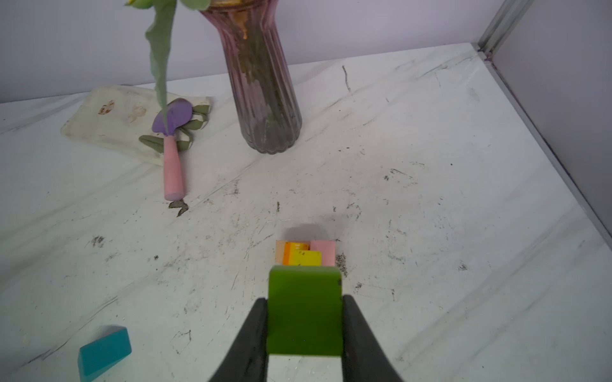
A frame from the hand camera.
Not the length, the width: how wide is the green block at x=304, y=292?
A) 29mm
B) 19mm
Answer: A
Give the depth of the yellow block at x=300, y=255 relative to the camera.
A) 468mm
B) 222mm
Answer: B
